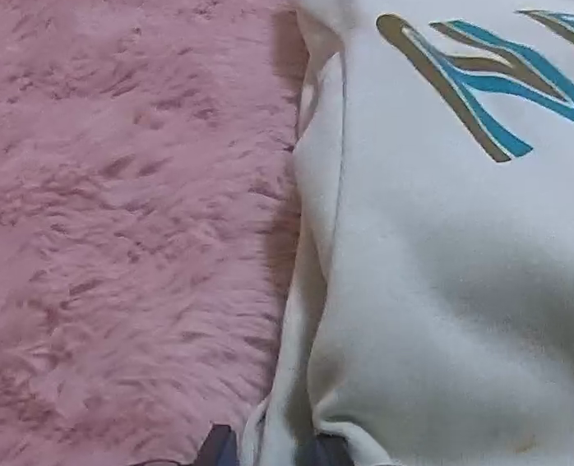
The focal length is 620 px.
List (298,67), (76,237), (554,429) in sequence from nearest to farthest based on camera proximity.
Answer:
(554,429)
(76,237)
(298,67)

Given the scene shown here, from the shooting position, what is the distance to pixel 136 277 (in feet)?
0.635

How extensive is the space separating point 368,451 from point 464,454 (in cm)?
2.3

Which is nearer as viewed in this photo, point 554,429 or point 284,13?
point 554,429

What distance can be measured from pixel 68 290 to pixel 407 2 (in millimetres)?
160

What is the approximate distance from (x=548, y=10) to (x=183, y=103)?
159 mm

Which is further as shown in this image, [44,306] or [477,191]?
[44,306]

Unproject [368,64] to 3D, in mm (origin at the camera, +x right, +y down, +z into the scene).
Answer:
(25, -53, 189)

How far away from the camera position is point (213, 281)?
0.194 metres

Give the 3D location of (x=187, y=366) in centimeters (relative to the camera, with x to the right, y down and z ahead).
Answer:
(-2.9, 3.9, 17.6)

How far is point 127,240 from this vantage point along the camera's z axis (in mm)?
202

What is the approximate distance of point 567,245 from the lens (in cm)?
14.3

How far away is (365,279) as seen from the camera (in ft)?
0.478

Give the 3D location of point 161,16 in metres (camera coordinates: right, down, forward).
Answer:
(-0.060, -0.106, 0.284)

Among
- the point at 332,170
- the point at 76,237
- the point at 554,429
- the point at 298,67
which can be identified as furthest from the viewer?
the point at 298,67

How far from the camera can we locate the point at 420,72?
187mm

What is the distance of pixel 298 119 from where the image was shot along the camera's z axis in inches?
9.46

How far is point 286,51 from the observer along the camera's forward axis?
27.0 cm

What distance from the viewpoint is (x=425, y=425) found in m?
0.134

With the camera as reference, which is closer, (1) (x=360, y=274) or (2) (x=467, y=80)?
(1) (x=360, y=274)

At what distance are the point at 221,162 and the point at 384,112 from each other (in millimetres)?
73

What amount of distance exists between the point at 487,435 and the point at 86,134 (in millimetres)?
180
